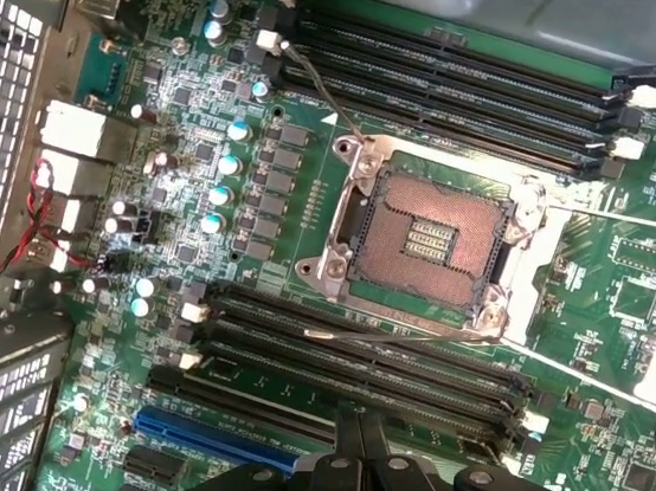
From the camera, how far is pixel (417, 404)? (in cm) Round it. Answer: around 21cm
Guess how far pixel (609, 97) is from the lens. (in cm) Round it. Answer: around 19cm
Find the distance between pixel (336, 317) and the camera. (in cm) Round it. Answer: around 21cm
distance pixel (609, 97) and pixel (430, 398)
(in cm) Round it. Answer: around 15cm
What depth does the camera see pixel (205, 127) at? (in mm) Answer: around 207mm
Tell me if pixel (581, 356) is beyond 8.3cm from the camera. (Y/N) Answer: Y
